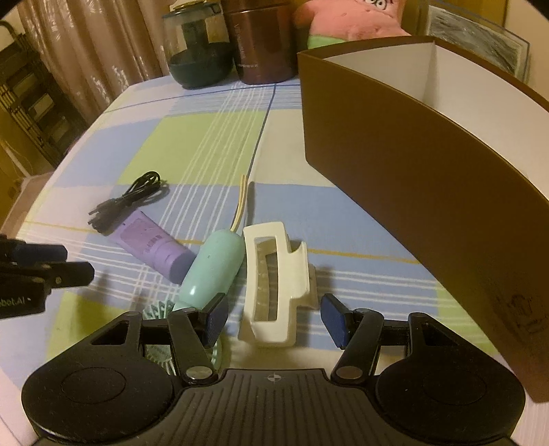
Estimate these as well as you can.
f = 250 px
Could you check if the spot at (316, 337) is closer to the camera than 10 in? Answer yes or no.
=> Yes
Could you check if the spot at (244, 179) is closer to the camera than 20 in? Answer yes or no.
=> Yes
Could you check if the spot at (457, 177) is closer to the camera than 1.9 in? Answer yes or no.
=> No
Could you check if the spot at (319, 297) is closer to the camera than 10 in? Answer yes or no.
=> Yes
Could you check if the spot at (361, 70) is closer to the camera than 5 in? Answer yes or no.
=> No
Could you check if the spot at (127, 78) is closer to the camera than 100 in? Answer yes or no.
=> Yes
